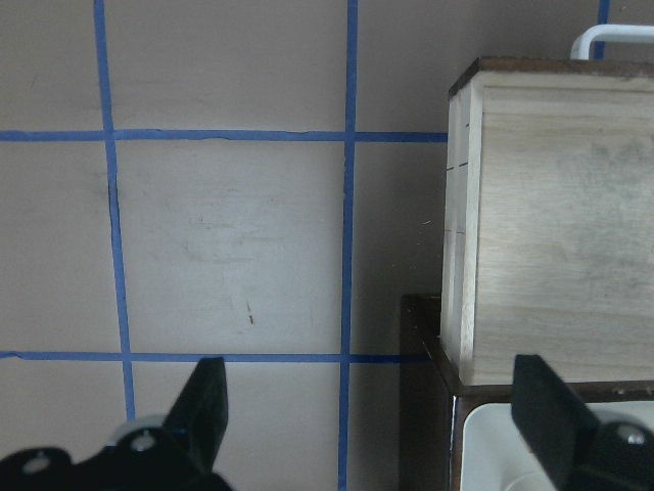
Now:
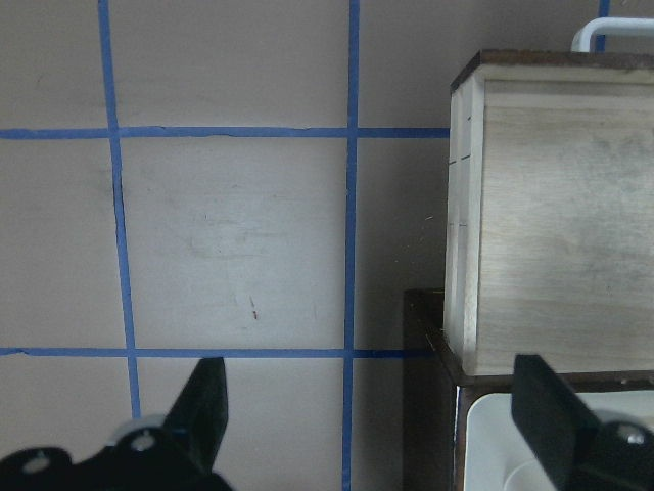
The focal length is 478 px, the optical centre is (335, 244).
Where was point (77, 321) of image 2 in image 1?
[71, 325]
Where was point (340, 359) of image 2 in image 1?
[337, 364]
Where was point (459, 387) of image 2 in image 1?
[455, 396]
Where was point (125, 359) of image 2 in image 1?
[120, 363]
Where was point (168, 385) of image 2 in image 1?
[163, 389]
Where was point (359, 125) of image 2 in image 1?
[356, 129]
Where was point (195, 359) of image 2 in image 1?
[191, 363]
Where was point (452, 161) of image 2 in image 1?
[449, 167]
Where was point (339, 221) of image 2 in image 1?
[336, 225]
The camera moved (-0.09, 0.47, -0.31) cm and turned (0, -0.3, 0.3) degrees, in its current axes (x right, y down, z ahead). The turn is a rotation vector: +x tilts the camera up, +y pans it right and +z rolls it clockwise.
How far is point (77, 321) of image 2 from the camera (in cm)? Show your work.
Same point in image 1: (71, 325)
Lens distortion: small
With the camera's turn undone = (71, 325) rotated by (0, 0.3, -0.3) degrees = (75, 326)
Parallax in y = 326 - 321 = 5 px, too small to triangulate
Depth by eye ≈ 51.8 cm
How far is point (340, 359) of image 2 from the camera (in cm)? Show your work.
Same point in image 1: (337, 364)
Lens distortion: small
With the camera's turn undone = (337, 364) rotated by (0, 0.3, -0.3) degrees = (340, 364)
Parallax in y = 364 - 359 = 5 px, too small to triangulate
Depth by eye ≈ 52.7 cm
